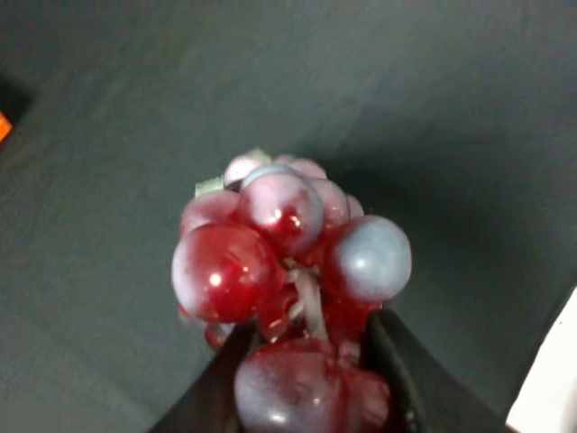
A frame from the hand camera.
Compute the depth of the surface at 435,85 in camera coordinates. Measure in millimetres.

The range from the camera to the surface at 435,85 is 463 millimetres.

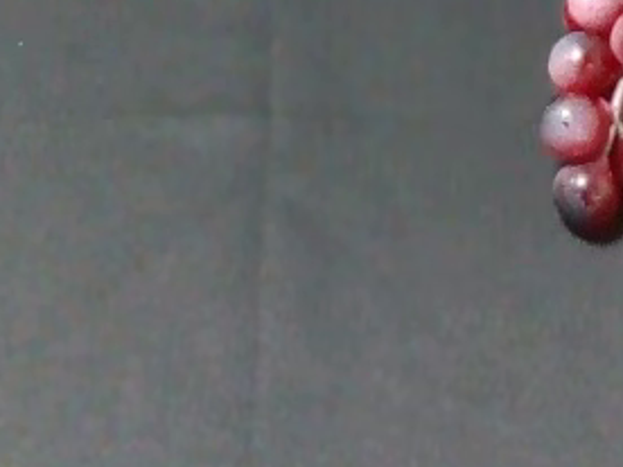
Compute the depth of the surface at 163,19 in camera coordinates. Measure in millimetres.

The range from the camera to the surface at 163,19 is 425 millimetres.

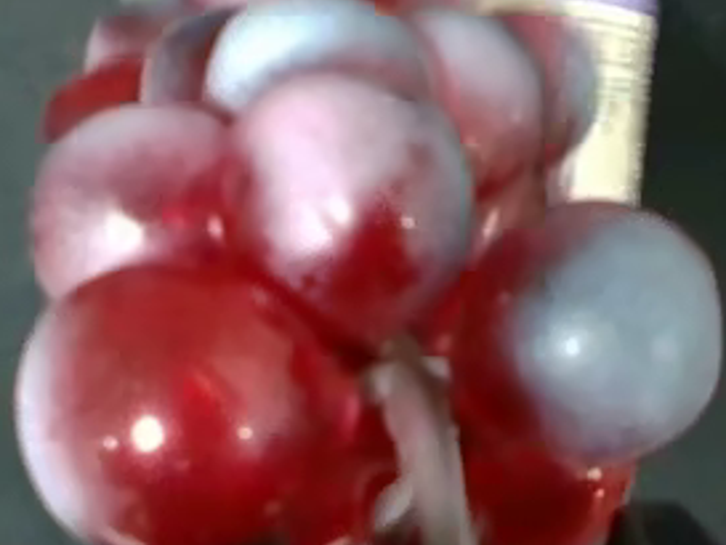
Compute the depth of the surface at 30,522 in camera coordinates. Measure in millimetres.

The range from the camera to the surface at 30,522 is 393 millimetres.

